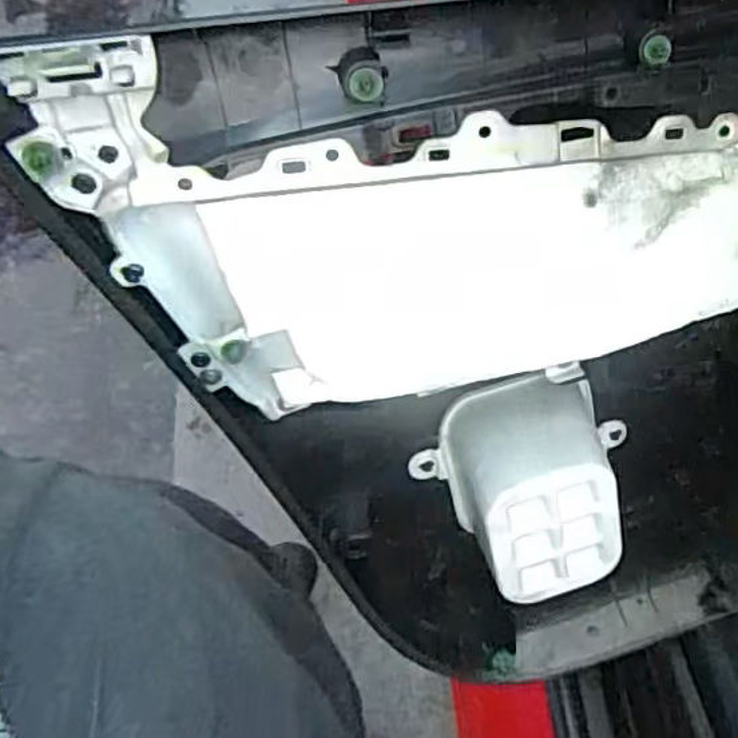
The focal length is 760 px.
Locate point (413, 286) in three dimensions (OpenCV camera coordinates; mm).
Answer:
(31, -56, 492)

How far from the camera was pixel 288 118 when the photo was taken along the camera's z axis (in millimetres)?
426

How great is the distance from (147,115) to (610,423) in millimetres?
441

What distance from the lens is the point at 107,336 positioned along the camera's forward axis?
1.721 meters

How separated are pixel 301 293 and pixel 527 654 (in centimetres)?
46.9

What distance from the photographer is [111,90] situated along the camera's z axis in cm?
40.1

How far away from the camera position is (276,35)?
0.398 meters

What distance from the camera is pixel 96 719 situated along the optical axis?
0.316 m

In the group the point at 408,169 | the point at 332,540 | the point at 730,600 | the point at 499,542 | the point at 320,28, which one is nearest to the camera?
the point at 320,28

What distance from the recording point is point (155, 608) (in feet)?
1.184

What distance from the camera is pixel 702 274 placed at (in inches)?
18.94

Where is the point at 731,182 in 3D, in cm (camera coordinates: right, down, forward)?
(24.0, -12.2, 45.7)

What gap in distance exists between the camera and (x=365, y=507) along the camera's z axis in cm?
64.2

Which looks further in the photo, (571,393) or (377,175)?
(571,393)

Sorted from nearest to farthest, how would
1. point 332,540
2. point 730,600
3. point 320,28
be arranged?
point 320,28 < point 332,540 < point 730,600

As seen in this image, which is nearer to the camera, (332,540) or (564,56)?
(564,56)

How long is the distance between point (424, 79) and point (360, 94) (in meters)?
0.046

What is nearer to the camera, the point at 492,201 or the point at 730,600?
the point at 492,201

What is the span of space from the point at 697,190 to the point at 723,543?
0.413m

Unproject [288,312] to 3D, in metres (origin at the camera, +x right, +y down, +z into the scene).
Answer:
(-0.048, -0.040, 0.497)

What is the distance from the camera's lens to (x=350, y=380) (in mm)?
533

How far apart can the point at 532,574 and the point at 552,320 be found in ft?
0.690

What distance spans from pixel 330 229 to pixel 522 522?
10.11 inches
